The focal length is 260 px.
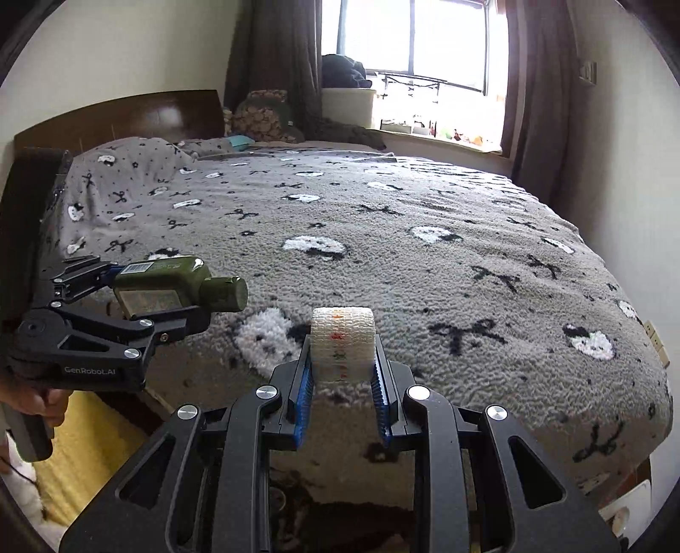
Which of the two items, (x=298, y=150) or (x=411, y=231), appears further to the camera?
(x=298, y=150)

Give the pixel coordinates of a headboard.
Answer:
[128,115]

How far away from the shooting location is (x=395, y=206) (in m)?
0.541

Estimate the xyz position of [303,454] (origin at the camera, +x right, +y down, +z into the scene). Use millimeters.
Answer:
(-33, 162, 202)

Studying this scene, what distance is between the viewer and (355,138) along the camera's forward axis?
158.7cm

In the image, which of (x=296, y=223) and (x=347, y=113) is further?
(x=347, y=113)

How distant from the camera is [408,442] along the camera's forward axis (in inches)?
2.38

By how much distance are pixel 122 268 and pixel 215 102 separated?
6.365ft

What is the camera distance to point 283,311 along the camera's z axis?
0.848ft

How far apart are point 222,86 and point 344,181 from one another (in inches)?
66.71

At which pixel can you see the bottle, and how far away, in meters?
[170, 285], 0.135 meters

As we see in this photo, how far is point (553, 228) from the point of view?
530mm

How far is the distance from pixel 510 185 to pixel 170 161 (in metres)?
1.503

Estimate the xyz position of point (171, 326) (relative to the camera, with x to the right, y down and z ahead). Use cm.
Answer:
(-9.1, 2.5, 11.9)

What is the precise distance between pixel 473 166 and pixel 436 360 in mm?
1736

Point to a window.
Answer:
(425, 43)

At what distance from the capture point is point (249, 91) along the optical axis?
1.544 metres

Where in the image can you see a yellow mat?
[85,460]

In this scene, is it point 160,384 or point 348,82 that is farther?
point 348,82

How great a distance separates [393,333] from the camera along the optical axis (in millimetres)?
238

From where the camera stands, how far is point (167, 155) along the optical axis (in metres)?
0.842
